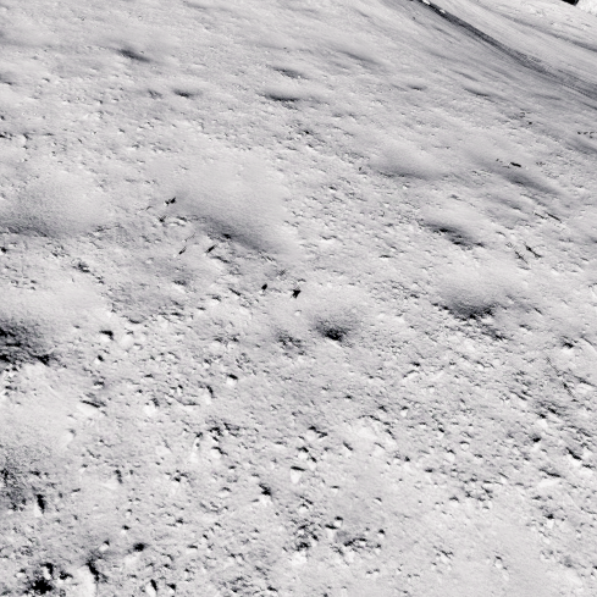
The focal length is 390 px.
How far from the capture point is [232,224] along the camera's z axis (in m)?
3.78

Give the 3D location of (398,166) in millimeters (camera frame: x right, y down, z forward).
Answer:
(1268, -1664, 5087)

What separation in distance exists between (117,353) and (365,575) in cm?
206

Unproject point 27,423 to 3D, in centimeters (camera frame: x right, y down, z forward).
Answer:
(-162, 74, 226)

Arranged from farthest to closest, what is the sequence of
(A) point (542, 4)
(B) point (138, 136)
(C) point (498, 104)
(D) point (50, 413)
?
(A) point (542, 4) > (C) point (498, 104) > (B) point (138, 136) > (D) point (50, 413)

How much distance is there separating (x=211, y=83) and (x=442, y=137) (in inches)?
136

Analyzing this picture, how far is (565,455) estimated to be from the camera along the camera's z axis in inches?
109

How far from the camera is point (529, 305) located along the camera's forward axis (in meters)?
3.75

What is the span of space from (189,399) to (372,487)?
1296 millimetres

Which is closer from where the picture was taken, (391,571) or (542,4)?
(391,571)

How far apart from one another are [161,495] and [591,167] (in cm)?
733

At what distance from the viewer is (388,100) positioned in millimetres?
6505

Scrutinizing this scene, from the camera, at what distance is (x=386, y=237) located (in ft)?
13.3

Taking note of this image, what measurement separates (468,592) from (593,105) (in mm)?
11781

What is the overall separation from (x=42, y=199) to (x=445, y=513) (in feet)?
13.4

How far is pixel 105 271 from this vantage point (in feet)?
10.2

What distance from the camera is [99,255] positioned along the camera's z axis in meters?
3.22

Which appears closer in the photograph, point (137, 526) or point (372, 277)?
point (137, 526)

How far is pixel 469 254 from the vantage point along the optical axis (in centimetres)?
411

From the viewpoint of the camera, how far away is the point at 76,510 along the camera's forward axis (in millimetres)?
2014

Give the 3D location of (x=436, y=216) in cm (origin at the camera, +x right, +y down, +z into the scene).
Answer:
(154, -91, 447)

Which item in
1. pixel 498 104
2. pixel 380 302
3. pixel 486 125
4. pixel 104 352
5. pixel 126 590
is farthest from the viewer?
pixel 498 104

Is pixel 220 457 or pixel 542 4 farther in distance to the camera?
pixel 542 4
